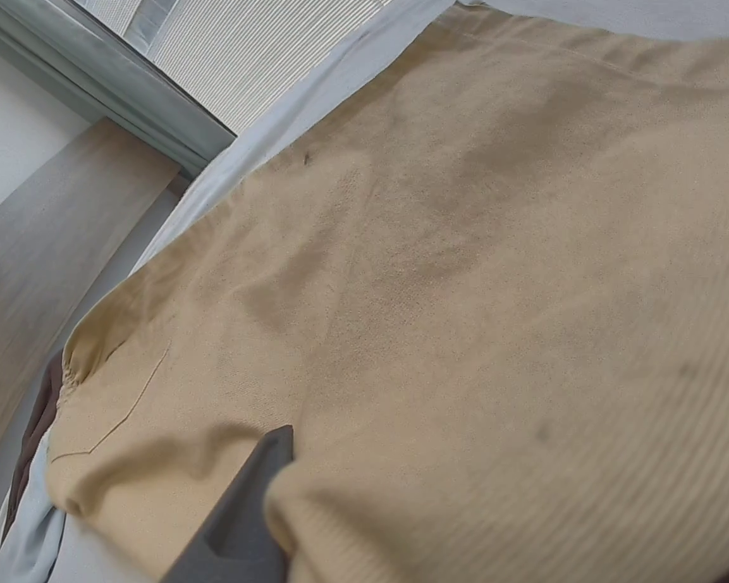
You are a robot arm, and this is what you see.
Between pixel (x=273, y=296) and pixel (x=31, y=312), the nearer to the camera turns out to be pixel (x=273, y=296).
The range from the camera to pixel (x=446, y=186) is 0.114 meters.
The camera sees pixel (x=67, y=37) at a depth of 0.610 meters.
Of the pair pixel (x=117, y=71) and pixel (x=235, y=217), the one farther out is pixel (x=117, y=71).
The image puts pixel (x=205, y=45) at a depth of 0.861 meters.
